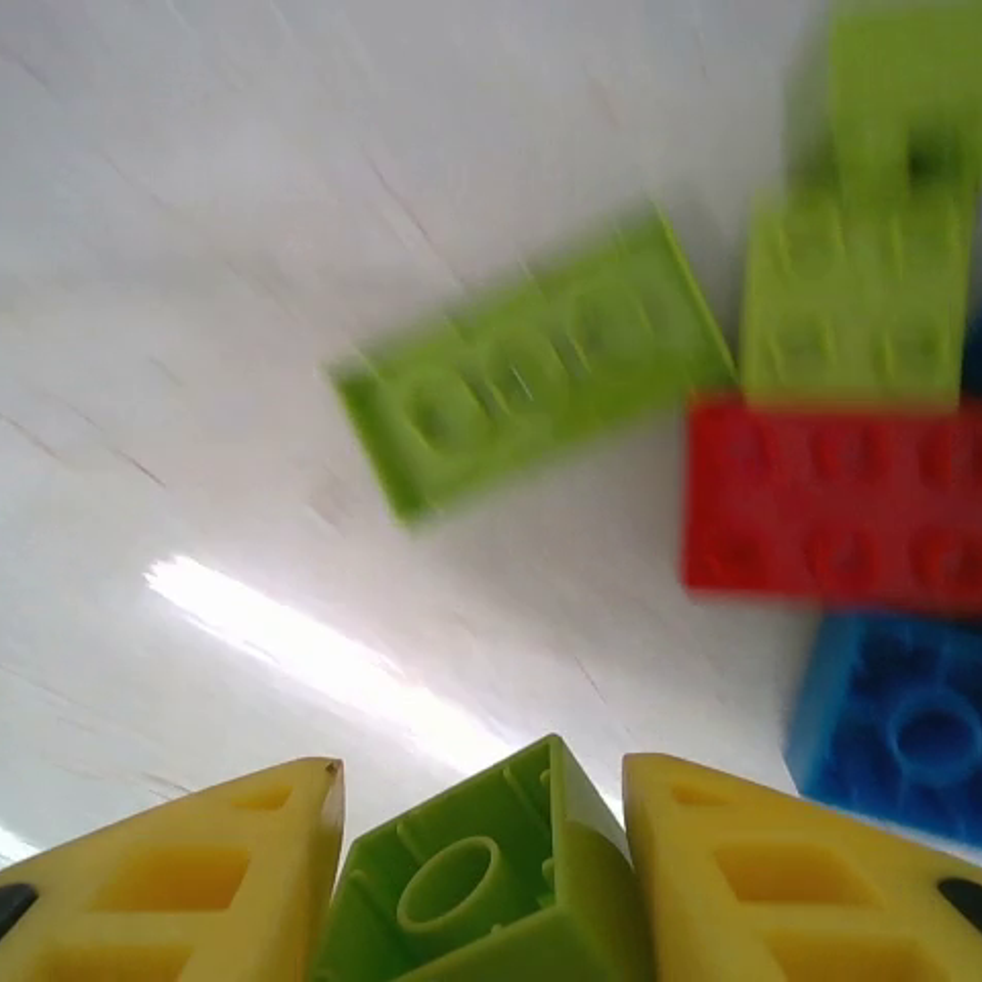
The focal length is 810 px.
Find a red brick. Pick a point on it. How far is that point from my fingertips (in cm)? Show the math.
Where the fingertips would meet: pixel (480, 796), depth: about 9.3 cm
Red brick: pixel (845, 502), depth: about 12.2 cm
Forward = object depth - fingertip depth = 12.2 - 9.3 = 2.9 cm
Right of the fingertips: about 5.6 cm
Down from the fingertips: about -3.4 cm
Straight-line distance = sqrt(forward^2 + right^2 + down^2) = sqrt(2.9^2 + 5.6^2 + (-3.4)^2) = 7.2 cm
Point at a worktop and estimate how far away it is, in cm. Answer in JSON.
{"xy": [68, 307], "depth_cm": 16.6}
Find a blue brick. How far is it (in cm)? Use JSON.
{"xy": [966, 749], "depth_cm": 12.0}
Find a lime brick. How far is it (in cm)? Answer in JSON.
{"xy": [467, 901], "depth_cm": 8.5}
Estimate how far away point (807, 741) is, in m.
0.137
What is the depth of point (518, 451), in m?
0.141
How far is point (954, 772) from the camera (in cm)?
12.0
